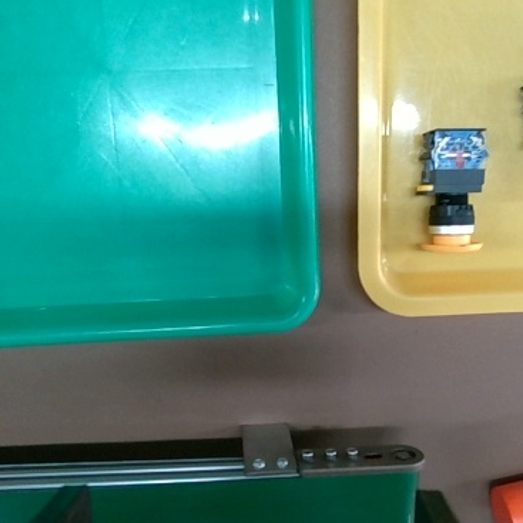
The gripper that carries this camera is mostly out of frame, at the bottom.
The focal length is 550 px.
| fingertip-to-green tray at column 99, row 118 lateral offset | 11 cm left. |
| the yellow tray at column 456, row 33 distance (gripper tips) | 32 cm. |
| range to the green tray at column 99, row 118 | 35 cm. |
| Vertical gripper aim correction toward the green tray at column 99, row 118 (wrist cam) | Up. |
